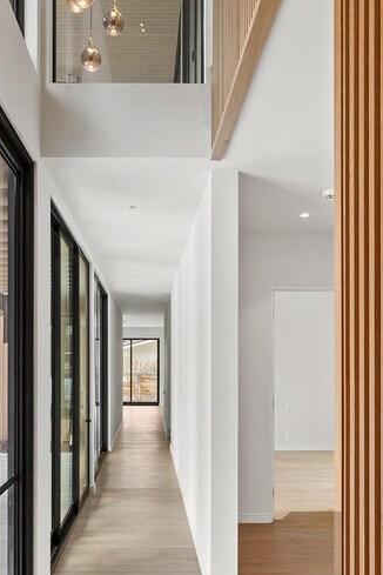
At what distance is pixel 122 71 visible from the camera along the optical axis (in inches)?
163

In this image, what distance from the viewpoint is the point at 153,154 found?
3.76m

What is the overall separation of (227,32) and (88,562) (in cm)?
350

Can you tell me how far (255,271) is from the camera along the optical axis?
6113 millimetres

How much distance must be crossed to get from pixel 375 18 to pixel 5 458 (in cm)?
258

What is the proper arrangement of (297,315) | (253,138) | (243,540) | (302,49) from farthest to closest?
1. (297,315)
2. (243,540)
3. (253,138)
4. (302,49)

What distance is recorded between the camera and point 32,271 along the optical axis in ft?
11.2

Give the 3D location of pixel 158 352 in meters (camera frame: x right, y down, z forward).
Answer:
(-1.10, 2.14, 20.45)

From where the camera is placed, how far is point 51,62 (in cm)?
389

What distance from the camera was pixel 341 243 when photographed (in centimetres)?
123

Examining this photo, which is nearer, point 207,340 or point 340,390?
point 340,390

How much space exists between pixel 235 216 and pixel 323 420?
636 cm

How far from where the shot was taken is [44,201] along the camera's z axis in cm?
373

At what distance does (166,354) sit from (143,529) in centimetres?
868

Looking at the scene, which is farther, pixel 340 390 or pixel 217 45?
pixel 217 45

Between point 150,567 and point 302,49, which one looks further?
point 150,567

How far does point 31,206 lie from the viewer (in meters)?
3.51

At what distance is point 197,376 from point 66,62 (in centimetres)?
240

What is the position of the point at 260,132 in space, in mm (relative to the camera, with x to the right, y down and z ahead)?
(351, -791, 3395)

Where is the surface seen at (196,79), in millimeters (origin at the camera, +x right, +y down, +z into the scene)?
(26, -1255, 4016)

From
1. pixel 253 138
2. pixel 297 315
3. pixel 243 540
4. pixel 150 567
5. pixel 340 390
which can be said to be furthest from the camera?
pixel 297 315

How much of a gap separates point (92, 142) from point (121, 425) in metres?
10.9

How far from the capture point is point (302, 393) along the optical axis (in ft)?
31.4
